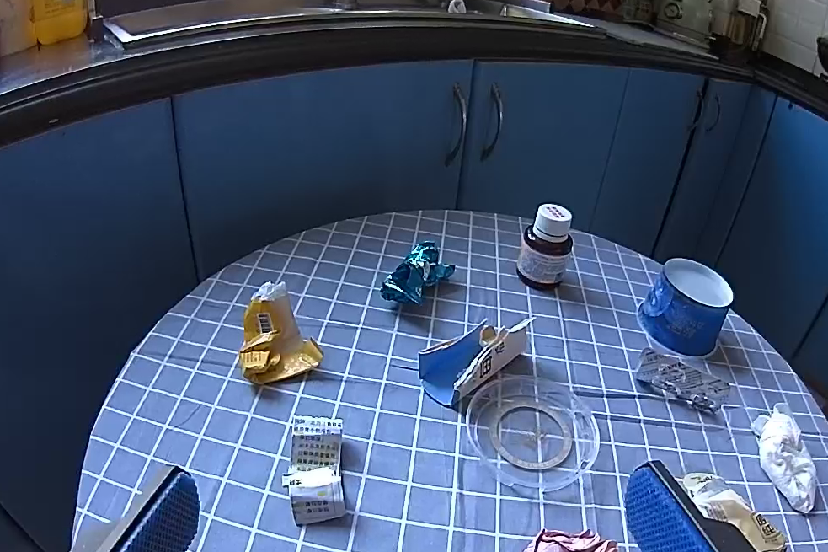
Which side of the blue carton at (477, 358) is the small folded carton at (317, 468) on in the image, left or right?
Left

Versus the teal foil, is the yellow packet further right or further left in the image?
Left

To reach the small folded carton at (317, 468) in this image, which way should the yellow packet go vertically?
Down

